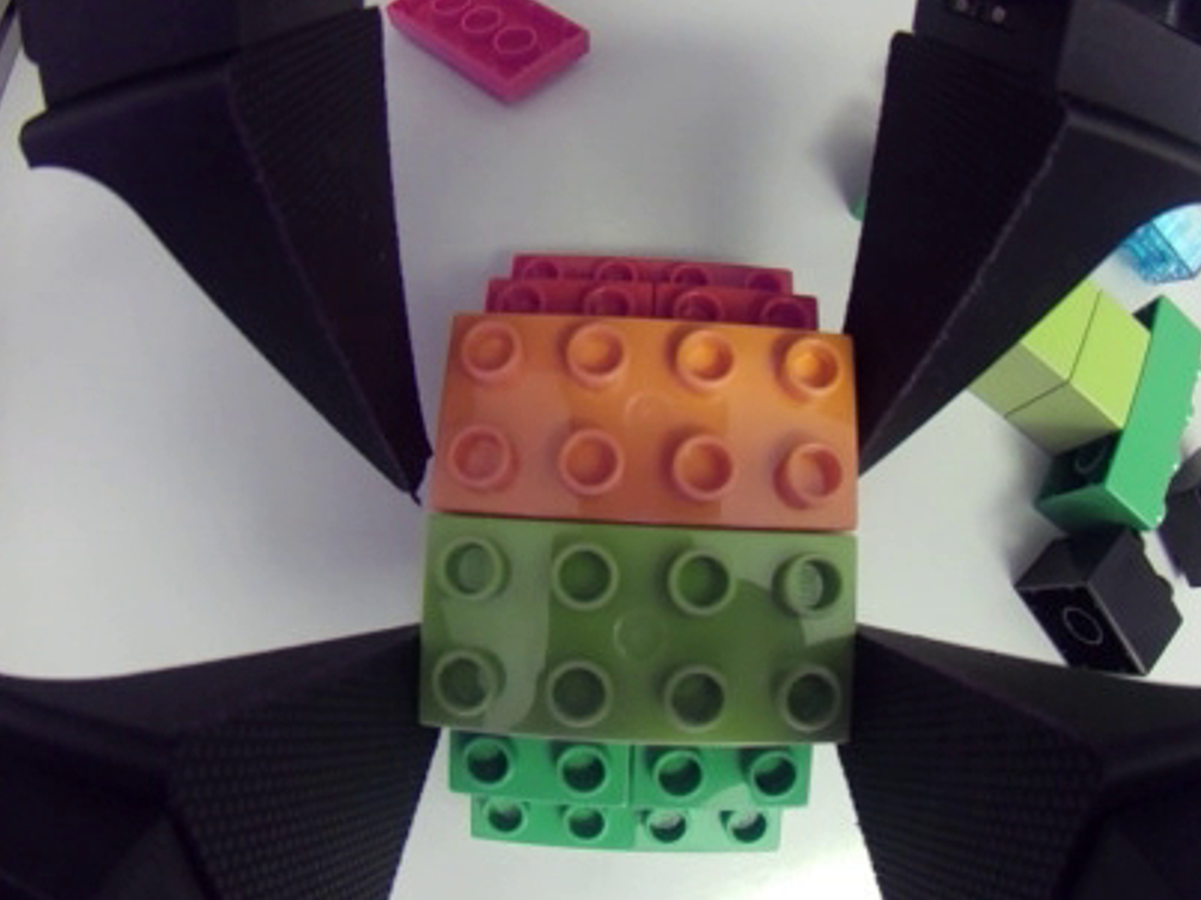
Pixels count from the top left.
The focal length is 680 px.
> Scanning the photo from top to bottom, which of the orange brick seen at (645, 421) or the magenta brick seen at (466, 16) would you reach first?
the magenta brick
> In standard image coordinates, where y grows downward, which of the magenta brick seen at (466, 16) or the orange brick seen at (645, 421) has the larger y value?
the orange brick
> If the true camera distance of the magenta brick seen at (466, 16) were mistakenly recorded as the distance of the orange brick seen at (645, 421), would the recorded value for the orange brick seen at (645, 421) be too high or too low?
too high
